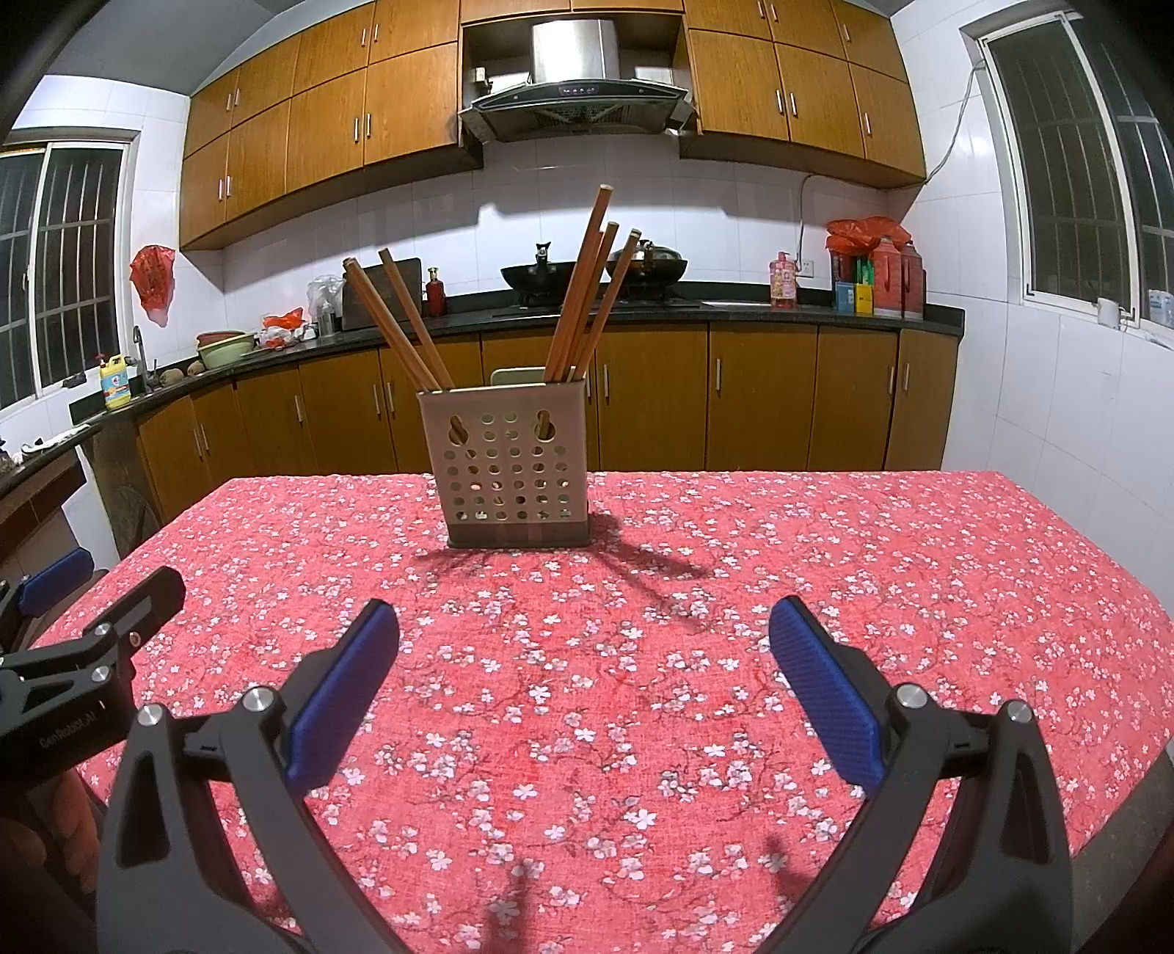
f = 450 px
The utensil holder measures 13 centimeters across.
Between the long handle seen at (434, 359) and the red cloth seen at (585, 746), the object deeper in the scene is the long handle.
